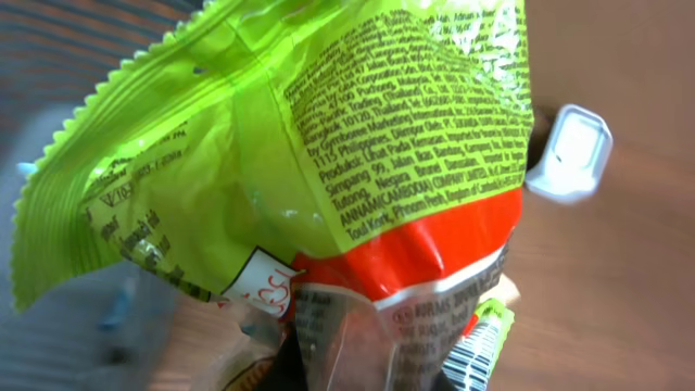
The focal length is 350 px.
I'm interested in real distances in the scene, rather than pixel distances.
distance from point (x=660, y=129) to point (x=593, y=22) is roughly 27.3 centimeters
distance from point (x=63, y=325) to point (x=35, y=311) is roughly 3.4 centimeters
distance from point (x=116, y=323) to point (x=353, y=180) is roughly 44.0 centimeters
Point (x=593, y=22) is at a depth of 46.8 centimeters.
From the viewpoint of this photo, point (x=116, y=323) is 39.3 centimeters away.
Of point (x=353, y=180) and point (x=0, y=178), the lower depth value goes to point (x=353, y=180).
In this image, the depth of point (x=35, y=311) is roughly 38.2 centimeters.
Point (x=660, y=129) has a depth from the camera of 59.9 centimeters.
